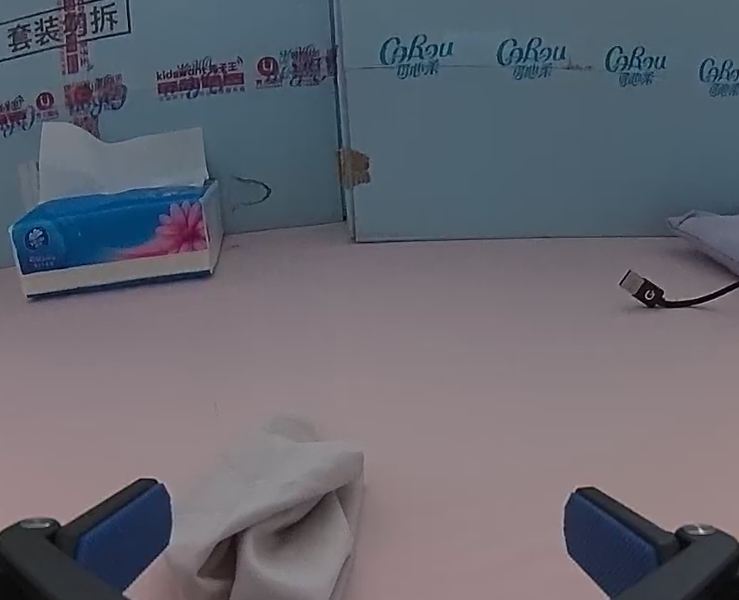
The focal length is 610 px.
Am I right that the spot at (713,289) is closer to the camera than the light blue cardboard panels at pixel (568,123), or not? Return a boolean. true
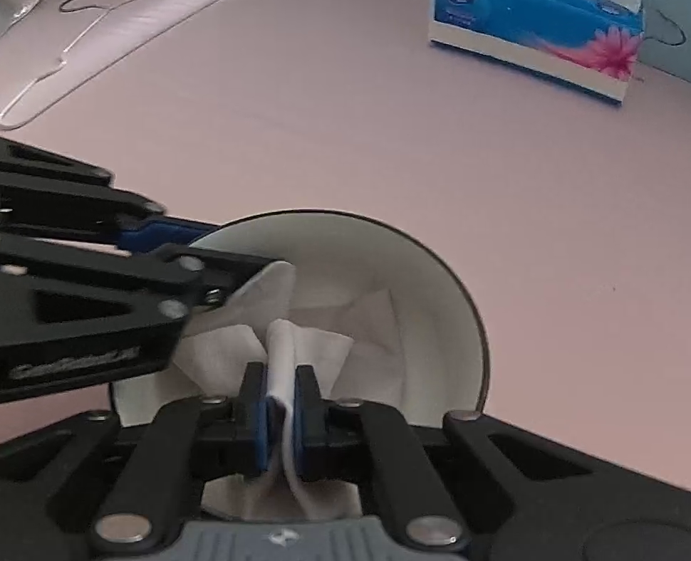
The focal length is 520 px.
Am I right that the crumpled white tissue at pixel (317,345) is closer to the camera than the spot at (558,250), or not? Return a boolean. true
